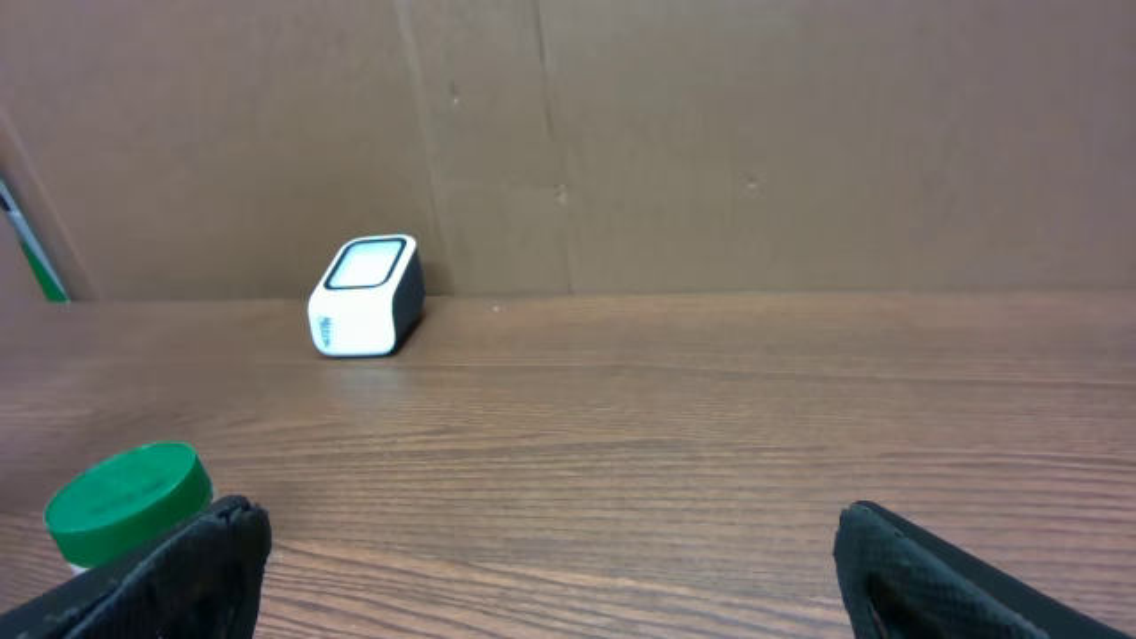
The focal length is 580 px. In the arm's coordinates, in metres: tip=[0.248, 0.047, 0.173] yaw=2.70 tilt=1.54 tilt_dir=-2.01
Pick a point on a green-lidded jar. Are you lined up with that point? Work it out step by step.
Green-lidded jar: pixel (144, 489)
Going straight down, the gripper lands: below the image
Error right in the image ≈ -0.223 m
Error up in the image ≈ 0.146 m
Image right, in the arm's axes = (cos(yaw), sin(yaw)) = (cos(2.70), sin(2.70)) = (-0.904, 0.427)
Image up, in the arm's axes = (-sin(yaw), cos(yaw)) = (-0.427, -0.904)
Move = error right × image right + error up × image up = -0.223 × (-0.904, 0.427) + 0.146 × (-0.427, -0.904) = (0.139, -0.227) m
Target = tip + move = (0.248, 0.047) + (0.139, -0.227) = (0.387, -0.180) m
Length of the move = √(0.139² + (-0.227)²) = 0.266 m
Lined up (within 0.02 m)? 0.266 ≥ 0.02, so no
